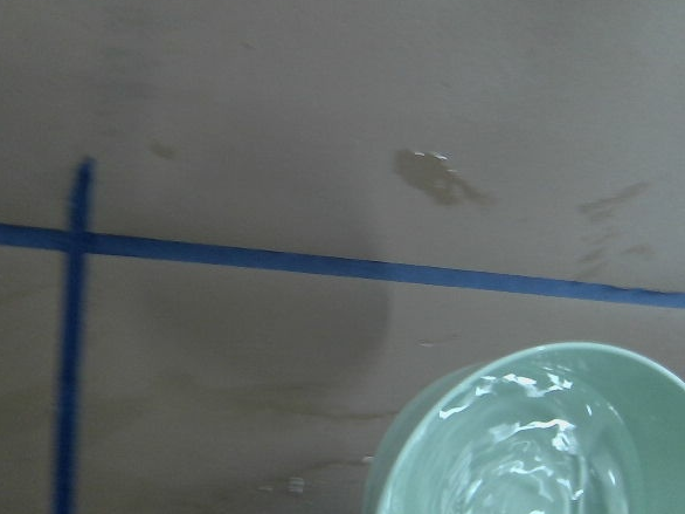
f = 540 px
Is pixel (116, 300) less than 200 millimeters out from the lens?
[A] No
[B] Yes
[A]
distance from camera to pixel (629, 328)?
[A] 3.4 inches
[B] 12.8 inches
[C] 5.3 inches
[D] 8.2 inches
[B]
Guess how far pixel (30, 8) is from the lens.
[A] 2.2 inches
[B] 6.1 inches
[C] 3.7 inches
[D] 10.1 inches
[D]
